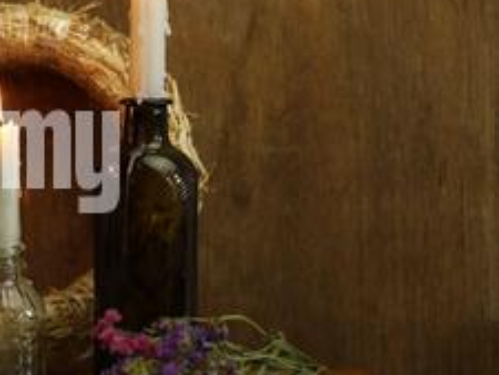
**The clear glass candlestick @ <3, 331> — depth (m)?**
1.39 m

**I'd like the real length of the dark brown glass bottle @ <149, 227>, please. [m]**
0.17 m

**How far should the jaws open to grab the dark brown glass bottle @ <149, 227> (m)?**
0.06 m

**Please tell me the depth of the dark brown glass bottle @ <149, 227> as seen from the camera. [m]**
1.41 m

